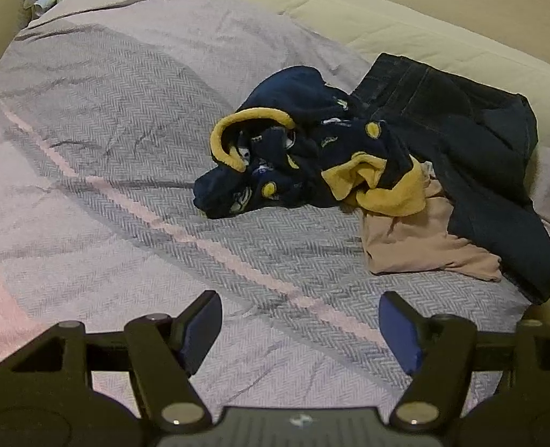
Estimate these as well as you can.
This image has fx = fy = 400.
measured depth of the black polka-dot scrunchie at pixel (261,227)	Not found
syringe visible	No
